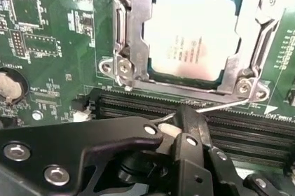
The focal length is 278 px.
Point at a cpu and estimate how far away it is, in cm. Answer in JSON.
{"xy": [188, 37], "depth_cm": 14.4}
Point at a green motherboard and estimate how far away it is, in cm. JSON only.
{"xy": [45, 33], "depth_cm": 16.2}
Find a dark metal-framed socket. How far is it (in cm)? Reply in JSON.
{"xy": [125, 48], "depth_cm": 15.5}
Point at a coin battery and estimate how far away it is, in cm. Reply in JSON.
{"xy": [8, 86], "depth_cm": 18.1}
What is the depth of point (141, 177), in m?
0.110
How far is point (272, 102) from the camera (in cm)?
17.1
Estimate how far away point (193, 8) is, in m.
0.135
